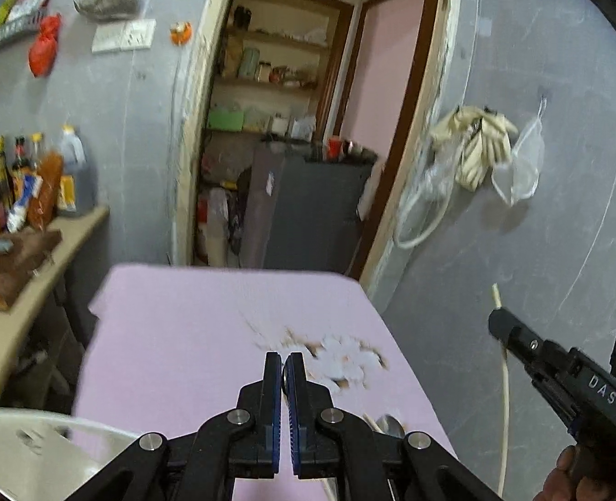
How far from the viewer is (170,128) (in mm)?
641

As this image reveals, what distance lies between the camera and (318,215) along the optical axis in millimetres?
1313

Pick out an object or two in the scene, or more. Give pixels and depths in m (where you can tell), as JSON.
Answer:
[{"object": "white holder", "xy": [35, 454]}, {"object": "chopstick", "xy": [506, 408]}, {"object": "dark cabinet", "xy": [306, 208], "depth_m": 1.269}, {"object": "spoon", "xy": [390, 425], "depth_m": 0.304}, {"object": "utensil", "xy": [286, 376]}, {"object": "counter", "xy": [35, 290]}]

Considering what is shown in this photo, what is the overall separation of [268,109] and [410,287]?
1621 millimetres

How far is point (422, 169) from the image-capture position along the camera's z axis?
0.903m

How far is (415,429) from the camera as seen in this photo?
30.7 centimetres

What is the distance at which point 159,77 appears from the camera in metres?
0.560

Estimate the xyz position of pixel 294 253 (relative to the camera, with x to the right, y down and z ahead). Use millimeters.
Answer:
(-67, 14, 1370)

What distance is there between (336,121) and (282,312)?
1.736 meters

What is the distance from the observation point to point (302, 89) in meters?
1.879

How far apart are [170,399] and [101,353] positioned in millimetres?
122

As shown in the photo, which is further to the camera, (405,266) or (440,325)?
(405,266)

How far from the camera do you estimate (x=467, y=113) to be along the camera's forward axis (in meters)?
0.686

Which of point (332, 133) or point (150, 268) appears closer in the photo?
point (150, 268)

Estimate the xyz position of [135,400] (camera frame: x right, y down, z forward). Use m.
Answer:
(-0.200, 0.169, 0.248)

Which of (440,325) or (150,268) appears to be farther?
(440,325)

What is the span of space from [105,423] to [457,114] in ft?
3.462

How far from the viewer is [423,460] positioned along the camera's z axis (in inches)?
2.04
